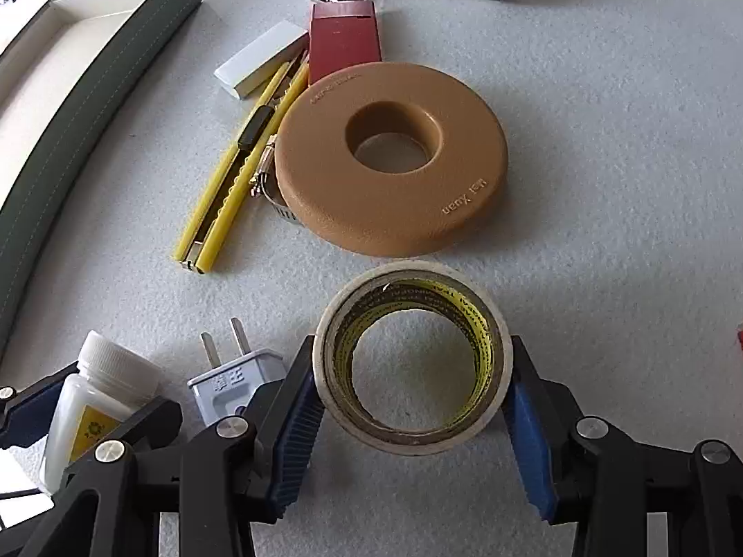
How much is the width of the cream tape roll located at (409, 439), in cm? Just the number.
4.7

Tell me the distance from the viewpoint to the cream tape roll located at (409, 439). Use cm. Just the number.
8.9

